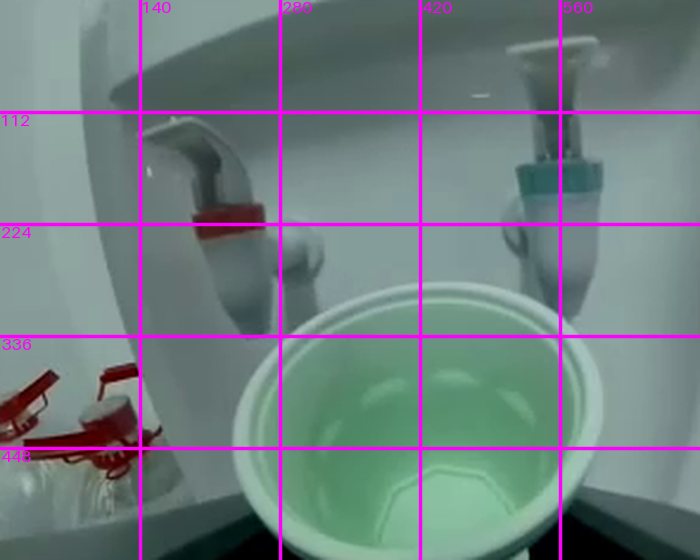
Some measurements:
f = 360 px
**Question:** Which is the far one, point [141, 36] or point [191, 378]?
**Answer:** point [191, 378]

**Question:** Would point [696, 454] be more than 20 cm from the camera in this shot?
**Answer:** no

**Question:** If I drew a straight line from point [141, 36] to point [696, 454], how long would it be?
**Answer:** 30.9 cm

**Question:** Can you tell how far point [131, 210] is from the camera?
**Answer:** 16.7 cm

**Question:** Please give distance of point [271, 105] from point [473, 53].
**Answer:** 8.7 cm

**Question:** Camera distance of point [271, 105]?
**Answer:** 15.3 cm

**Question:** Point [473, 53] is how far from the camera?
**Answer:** 12.0 cm

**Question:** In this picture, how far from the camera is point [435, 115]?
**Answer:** 13.3 cm

